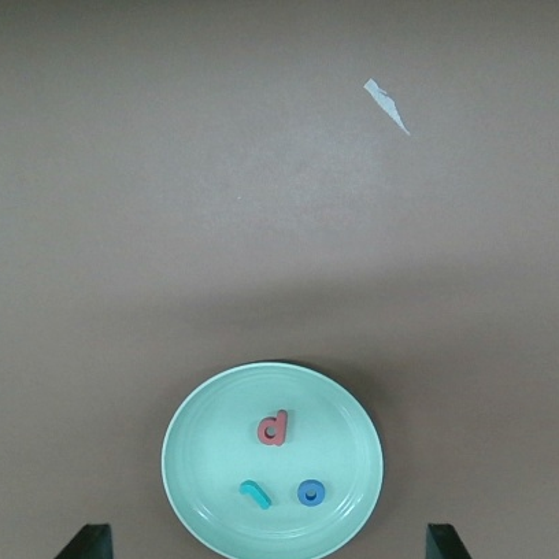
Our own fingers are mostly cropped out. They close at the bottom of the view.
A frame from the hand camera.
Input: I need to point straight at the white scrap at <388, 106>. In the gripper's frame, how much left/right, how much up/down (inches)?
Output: right: 3.1 inches and up: 8.9 inches
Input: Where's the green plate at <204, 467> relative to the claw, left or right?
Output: left
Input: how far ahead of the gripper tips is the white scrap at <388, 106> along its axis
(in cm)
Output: 29.2 centimeters
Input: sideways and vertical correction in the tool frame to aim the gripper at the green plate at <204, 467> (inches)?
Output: left: 3.3 inches and down: 3.6 inches
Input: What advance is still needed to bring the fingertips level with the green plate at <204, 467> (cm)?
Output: 32.7 centimeters
